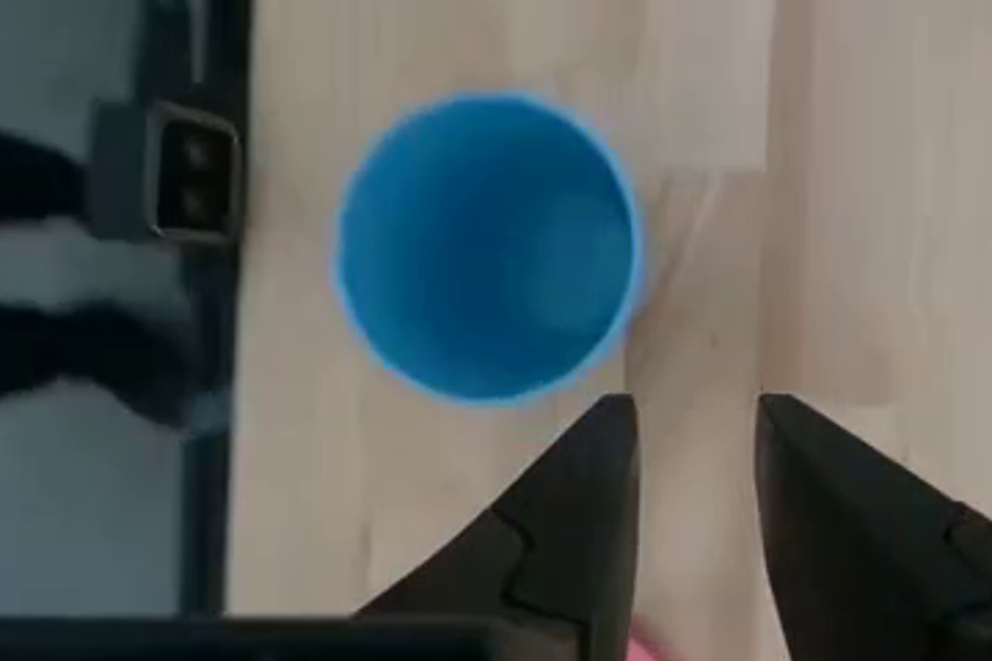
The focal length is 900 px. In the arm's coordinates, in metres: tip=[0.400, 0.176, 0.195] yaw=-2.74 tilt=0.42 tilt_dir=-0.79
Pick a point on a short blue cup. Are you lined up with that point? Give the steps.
Short blue cup: at (486, 218)
Spot straight below the gripper: (751, 347)
Error right in the picture ≈ -0.088 m
Error up in the picture ≈ 0.044 m
Picture right, in the arm's axes = (cos(yaw), sin(yaw)) = (cos(-2.74), sin(-2.74)) = (-0.920, -0.391)
Picture up, in the arm's axes = (-sin(yaw), cos(yaw)) = (0.391, -0.920)
Move = error right * picture right + error up * picture up = -0.088 * (-0.920, -0.391) + 0.044 * (0.391, -0.920) = (0.098, -0.006) m
New position = tip + move = (0.400, 0.176) + (0.098, -0.006) = (0.498, 0.170) m
Length of the move = sqrt(0.098^2 + (-0.006)^2) = 0.098 m
Lined up (within 0.02 m)? 0.098 >= 0.02, so no
